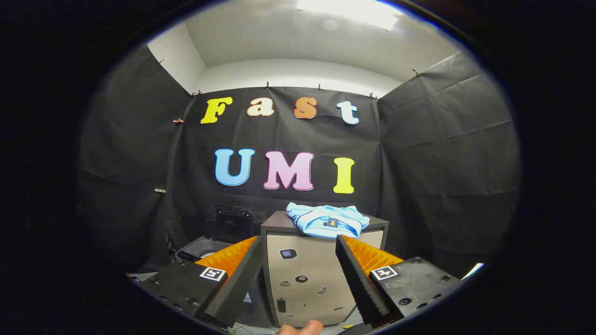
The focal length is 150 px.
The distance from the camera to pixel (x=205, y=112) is 109.9 cm.
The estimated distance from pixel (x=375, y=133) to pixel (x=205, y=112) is 157.6 cm.
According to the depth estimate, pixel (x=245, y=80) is 123.8 cm from the camera.
